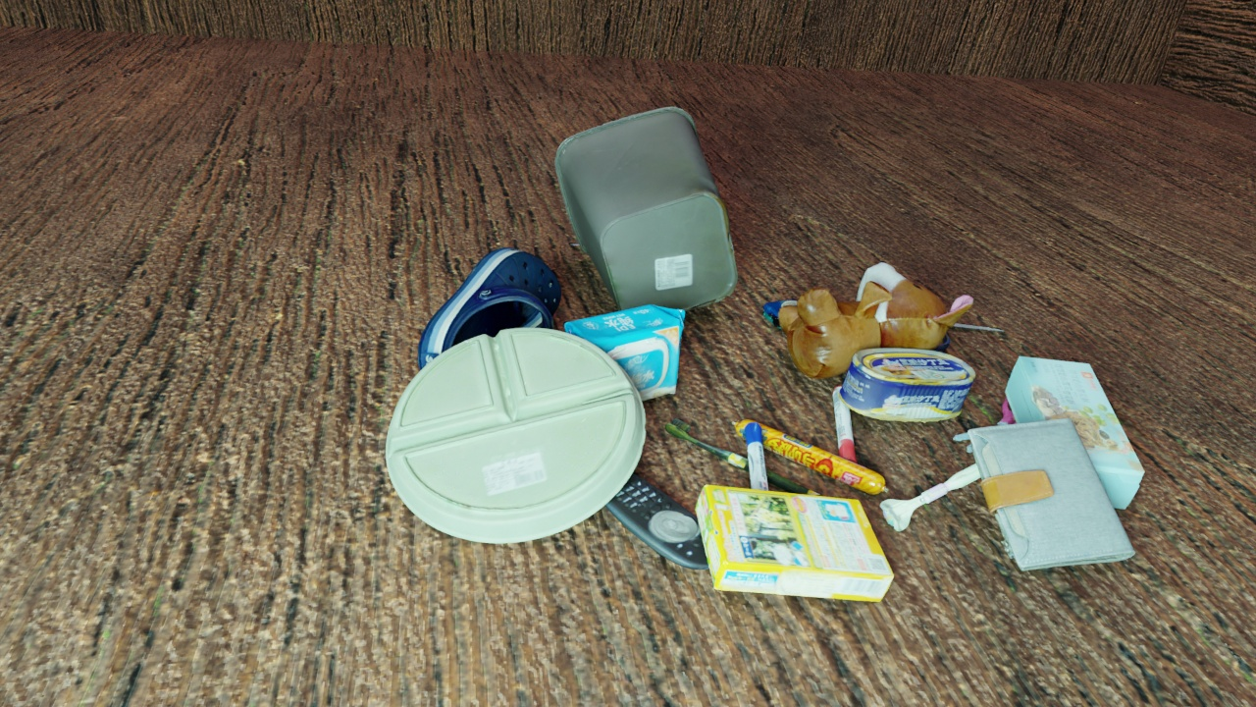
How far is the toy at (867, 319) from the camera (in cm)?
101.1
